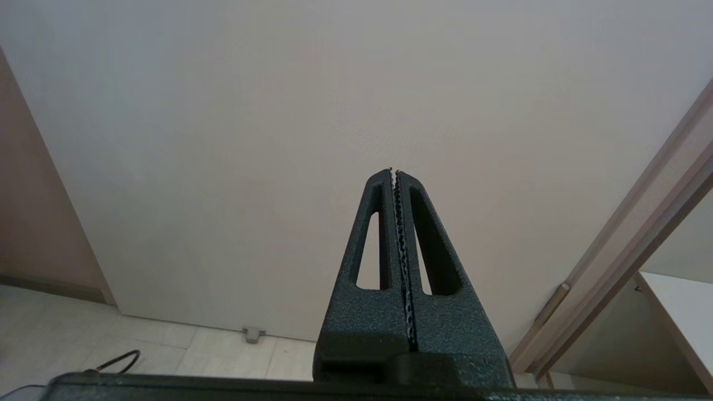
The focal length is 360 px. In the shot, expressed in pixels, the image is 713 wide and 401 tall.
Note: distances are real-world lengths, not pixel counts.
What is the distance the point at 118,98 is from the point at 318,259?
0.408 metres

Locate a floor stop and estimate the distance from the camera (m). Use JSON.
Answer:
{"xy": [253, 334], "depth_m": 0.824}

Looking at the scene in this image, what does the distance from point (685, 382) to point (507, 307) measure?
405mm

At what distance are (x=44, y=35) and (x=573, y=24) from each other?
0.661 meters

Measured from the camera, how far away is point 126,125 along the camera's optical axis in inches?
21.07

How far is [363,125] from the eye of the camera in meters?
0.500

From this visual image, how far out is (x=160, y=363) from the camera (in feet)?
2.543

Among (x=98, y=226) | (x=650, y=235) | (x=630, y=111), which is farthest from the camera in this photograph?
(x=98, y=226)

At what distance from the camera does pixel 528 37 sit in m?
0.410

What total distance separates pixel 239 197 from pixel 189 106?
0.164 meters

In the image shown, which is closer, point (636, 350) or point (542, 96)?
point (542, 96)

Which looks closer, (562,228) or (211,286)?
(562,228)

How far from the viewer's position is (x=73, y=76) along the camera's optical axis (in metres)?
0.497

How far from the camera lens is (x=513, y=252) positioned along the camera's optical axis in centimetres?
61.5

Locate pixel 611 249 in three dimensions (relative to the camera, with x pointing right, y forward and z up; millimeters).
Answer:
(409, 568, -72)

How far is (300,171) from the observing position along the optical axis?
1.826 feet

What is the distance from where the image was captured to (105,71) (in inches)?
19.21

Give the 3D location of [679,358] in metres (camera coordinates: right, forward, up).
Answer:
(0.619, 0.679, -0.296)
